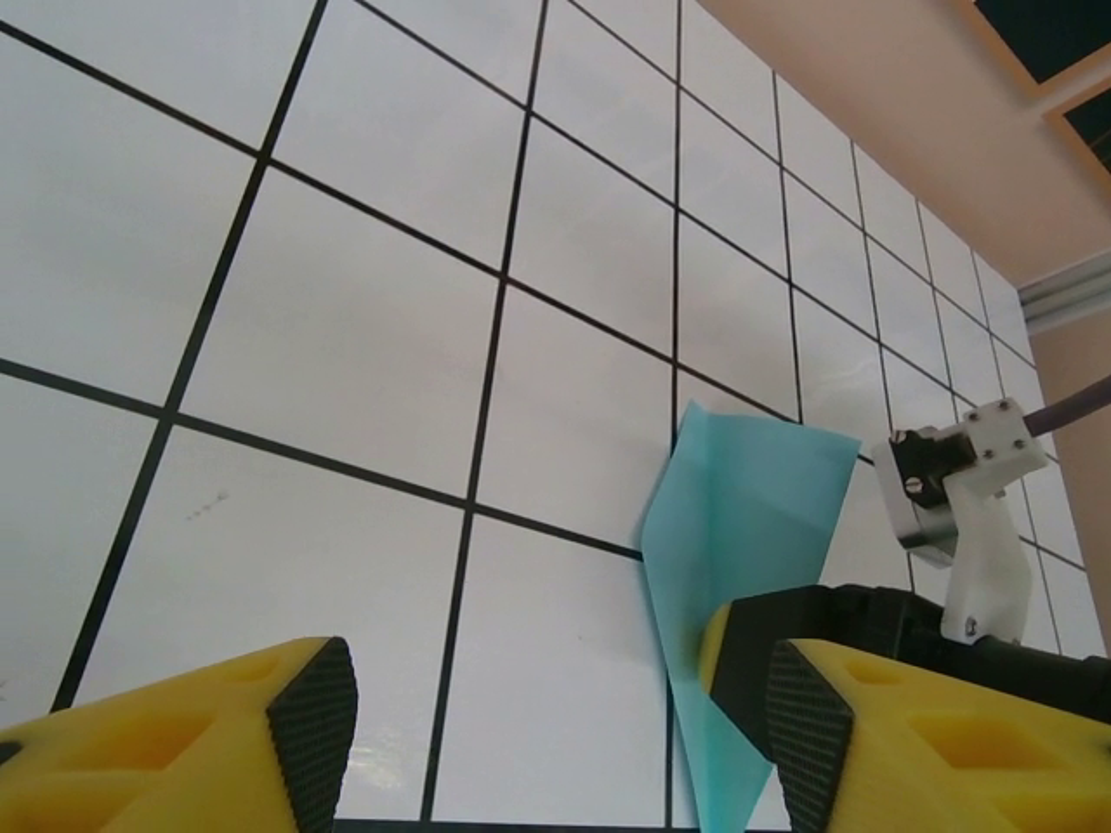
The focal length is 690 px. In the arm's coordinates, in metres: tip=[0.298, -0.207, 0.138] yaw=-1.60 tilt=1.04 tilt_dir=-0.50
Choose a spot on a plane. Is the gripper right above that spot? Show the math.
Plane: at (738, 521)
Spot straight below the gripper: (271, 693)
Offset right in the picture ≈ 0.186 m
Offset up in the picture ≈ 0.075 m
Picture right, in the arm's axes = (cos(yaw), sin(yaw)) = (cos(-1.60), sin(-1.60)) = (-0.029, -1.000)
Picture up, in the arm's axes = (-sin(yaw), cos(yaw)) = (1.000, -0.029)
Move = offset right * picture right + offset up * picture up = 0.186 * (-0.029, -1.000) + 0.075 * (1.000, -0.029) = (0.070, -0.188) m
Target = tip + move = (0.298, -0.207) + (0.070, -0.188) = (0.368, -0.395) m
Length of the move = sqrt(0.070^2 + (-0.188)^2) = 0.201 m
Lined up (within 0.02 m)? 0.201 >= 0.02, so no
